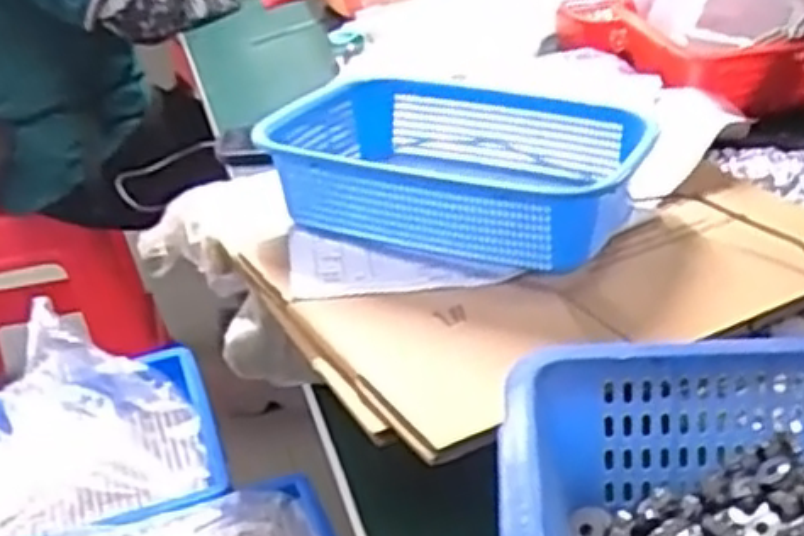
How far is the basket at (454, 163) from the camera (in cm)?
83.5
